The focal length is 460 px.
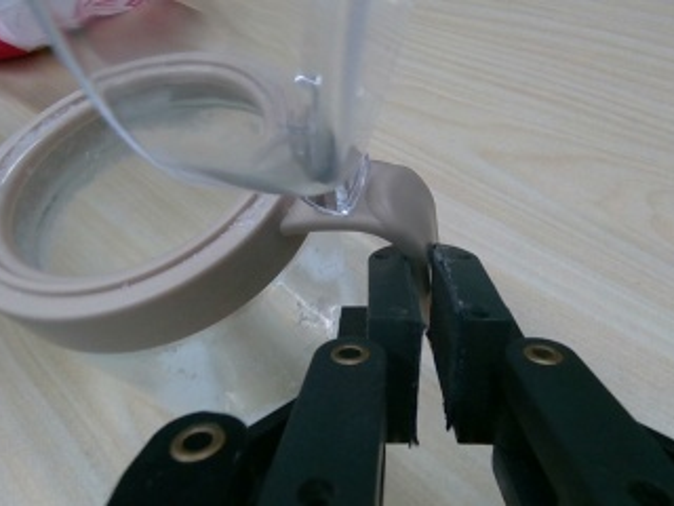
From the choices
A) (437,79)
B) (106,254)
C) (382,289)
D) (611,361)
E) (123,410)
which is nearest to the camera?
(382,289)

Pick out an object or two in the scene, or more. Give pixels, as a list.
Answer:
- beige ring (112, 306)

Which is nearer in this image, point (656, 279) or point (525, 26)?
point (656, 279)

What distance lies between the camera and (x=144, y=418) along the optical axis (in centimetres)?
17.0

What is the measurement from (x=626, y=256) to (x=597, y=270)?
0.014 m

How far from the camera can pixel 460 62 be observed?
0.848 ft

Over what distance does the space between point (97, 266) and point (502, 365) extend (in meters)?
0.200

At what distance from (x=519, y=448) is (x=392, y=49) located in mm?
259

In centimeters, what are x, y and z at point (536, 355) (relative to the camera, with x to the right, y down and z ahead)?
(3.1, 1.6, 6.8)

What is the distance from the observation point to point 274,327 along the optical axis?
0.180m

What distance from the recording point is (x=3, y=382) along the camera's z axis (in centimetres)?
19.1

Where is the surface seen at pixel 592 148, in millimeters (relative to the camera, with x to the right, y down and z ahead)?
(119, -49, 203)

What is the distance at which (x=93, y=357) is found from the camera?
7.46 inches

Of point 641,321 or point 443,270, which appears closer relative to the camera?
point 443,270

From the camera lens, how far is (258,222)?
0.101m

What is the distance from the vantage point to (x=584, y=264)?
6.69 inches

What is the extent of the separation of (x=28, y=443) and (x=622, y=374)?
0.209 meters

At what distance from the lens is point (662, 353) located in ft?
0.476
